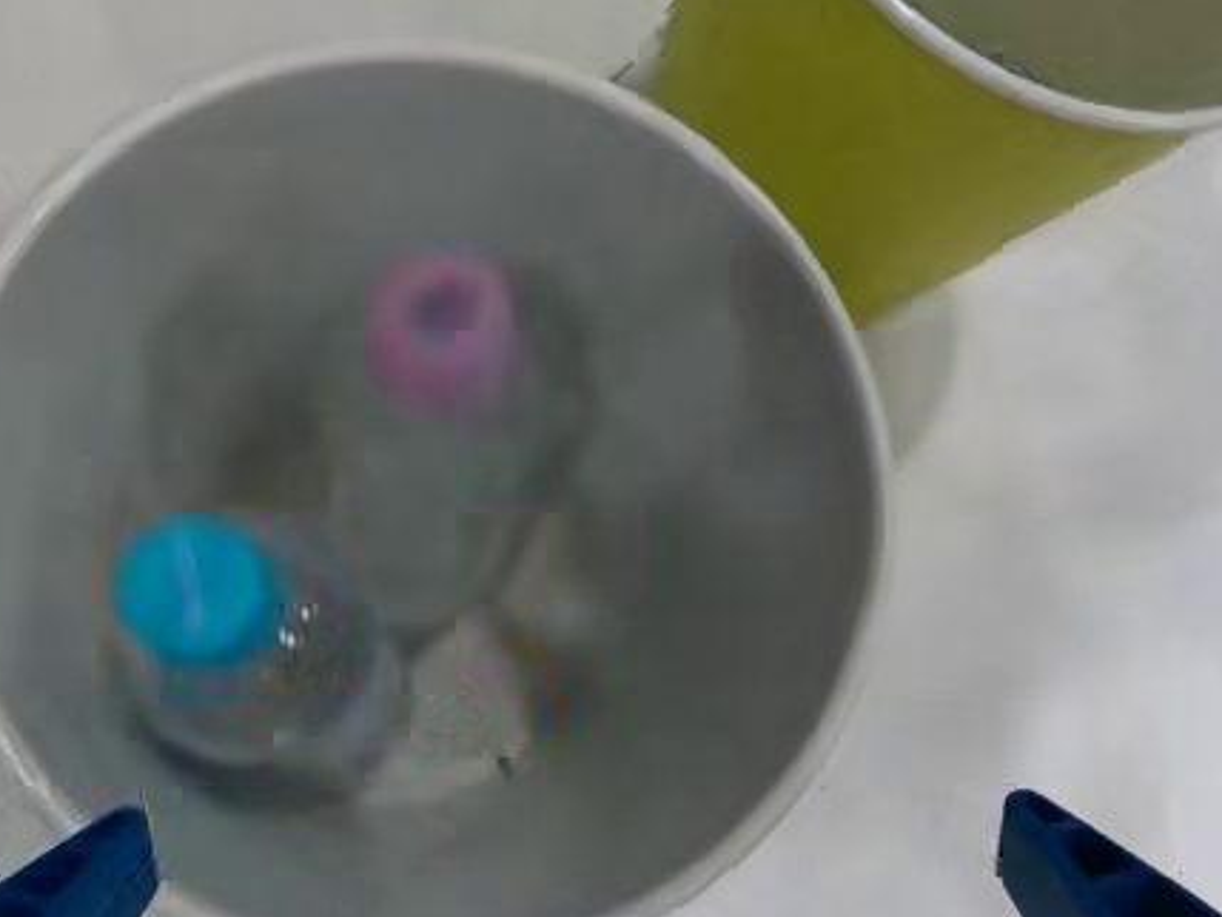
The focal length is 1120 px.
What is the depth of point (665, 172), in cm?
27.2
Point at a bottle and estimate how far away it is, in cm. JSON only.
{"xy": [451, 414], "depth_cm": 28.2}
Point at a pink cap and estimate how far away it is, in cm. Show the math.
Pixel: (428, 331)
Endpoints: (442, 254), (442, 414)
Size in the image = 414 - 254 = 160 px
True size ≈ 3.8 cm
Depth = focal length × true size / size in the image = 1120 × 3.8 / 160 = 26.6 cm
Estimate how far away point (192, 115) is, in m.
0.24
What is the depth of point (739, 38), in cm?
36.0
